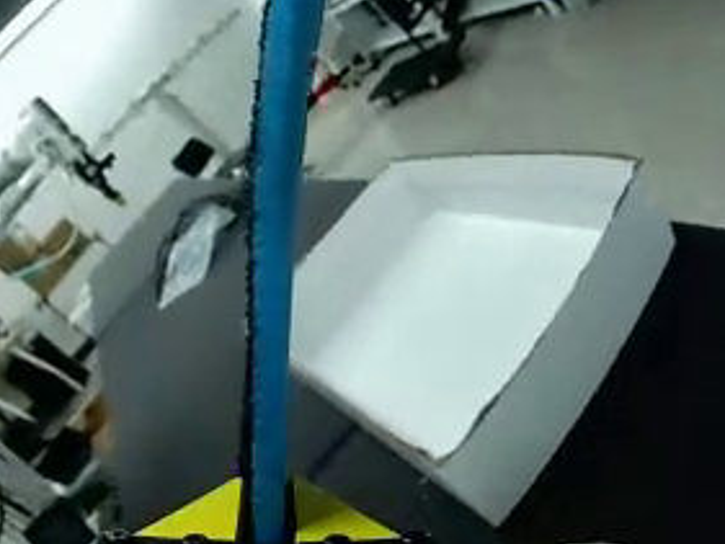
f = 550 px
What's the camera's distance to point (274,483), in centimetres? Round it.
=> Roughly 9 cm from the viewpoint.
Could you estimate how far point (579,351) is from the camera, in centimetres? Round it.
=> Depth: 38 cm.
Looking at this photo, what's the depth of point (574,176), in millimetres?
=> The camera is 474 mm from point (574,176).
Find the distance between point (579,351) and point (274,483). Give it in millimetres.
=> That's roughly 336 mm.
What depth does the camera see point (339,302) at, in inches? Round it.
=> Roughly 28 in.
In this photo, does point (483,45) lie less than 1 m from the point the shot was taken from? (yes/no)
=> No.
